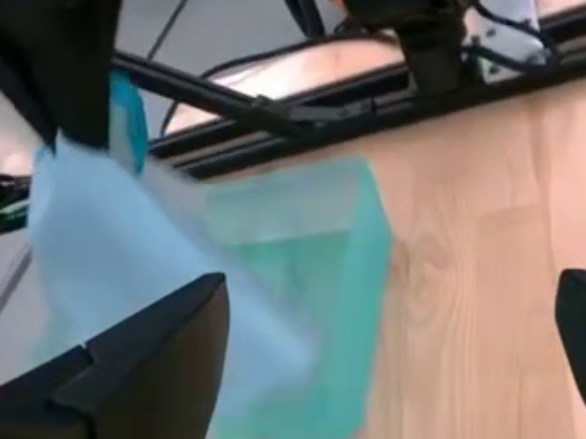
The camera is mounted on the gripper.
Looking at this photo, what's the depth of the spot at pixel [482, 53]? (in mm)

roughly 465 millimetres

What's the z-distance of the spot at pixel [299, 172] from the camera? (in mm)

roughly 436 millimetres

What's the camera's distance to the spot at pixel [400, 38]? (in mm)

roughly 456 millimetres

